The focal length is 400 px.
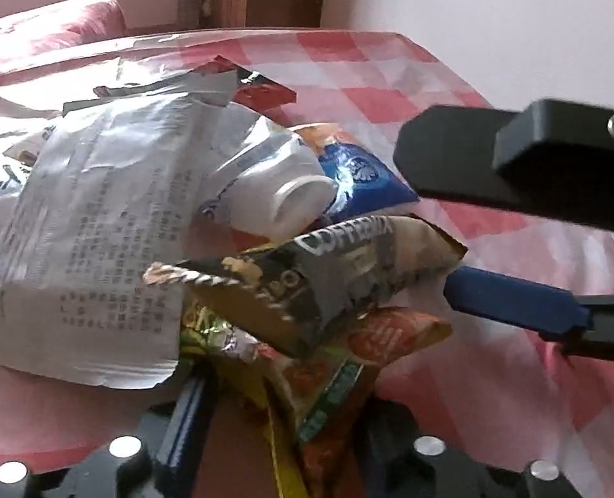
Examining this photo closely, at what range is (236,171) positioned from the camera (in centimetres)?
15.0

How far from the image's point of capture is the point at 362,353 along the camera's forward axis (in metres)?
0.096

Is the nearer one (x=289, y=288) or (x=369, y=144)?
(x=289, y=288)

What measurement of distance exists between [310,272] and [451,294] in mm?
76

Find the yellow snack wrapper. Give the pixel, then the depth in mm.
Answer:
(316, 386), 90 mm

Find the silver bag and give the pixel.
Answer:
(89, 243)

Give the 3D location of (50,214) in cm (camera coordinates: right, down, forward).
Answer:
(-9.2, -1.4, 12.0)

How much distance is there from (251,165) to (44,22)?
1147 millimetres

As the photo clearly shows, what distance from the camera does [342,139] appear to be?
0.210 metres

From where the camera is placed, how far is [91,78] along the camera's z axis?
267 millimetres

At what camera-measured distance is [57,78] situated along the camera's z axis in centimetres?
26.6

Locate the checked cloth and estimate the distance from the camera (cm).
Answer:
[535, 242], 20.2 cm

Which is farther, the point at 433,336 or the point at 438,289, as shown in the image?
the point at 438,289

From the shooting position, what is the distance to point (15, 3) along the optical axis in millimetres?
1556

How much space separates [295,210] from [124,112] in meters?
0.082

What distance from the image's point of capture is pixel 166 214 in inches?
4.71

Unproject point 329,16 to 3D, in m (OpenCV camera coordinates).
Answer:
(0.102, -0.898, 1.335)

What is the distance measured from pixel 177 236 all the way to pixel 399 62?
1.039ft

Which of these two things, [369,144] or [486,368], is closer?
[486,368]

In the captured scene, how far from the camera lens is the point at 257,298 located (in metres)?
0.089
